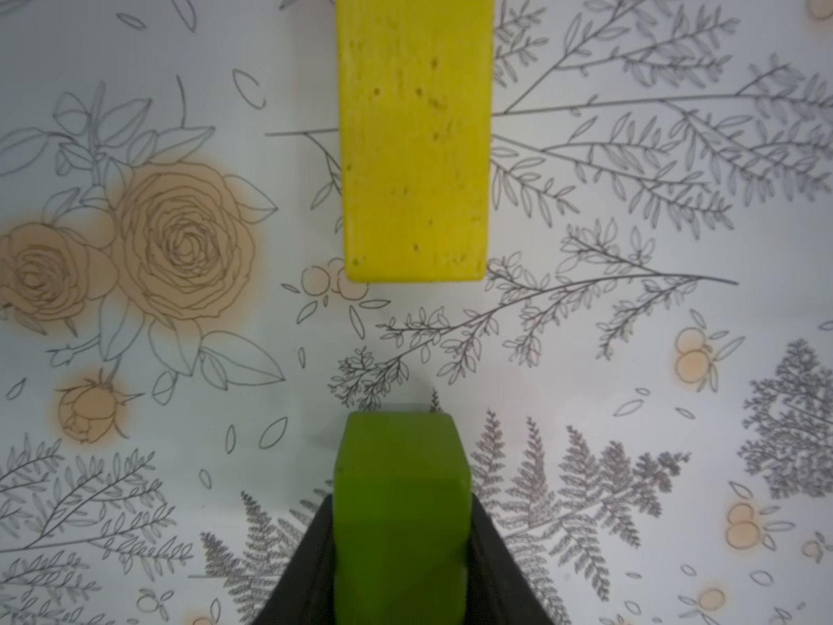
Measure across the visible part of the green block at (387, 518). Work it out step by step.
Real size ≈ 2.9 cm
Edge pixels: (333, 518), (470, 518)
Apparent size = 470 − 333 = 137 px
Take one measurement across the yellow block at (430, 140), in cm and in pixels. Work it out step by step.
Real size ≈ 2.9 cm
Edge pixels: (341, 140), (489, 140)
Apparent size = 489 − 341 = 148 px
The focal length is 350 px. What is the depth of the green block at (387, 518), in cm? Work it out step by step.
Distance = focal length × real size ÷ apparent size = 350 × 2.9 ÷ 137 = 7.4 cm
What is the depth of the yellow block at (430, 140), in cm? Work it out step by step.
Distance = focal length × real size ÷ apparent size = 350 × 2.9 ÷ 148 = 6.9 cm
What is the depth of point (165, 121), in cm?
9.4
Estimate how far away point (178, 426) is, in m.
0.109
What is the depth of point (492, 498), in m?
0.113
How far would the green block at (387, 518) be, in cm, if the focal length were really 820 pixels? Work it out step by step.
Distance = focal length × real size ÷ apparent size = 820 × 2.9 ÷ 137 = 17.4 cm
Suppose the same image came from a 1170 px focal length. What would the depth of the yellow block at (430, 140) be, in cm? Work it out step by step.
Distance = focal length × real size ÷ apparent size = 1170 × 2.9 ÷ 148 = 22.9 cm
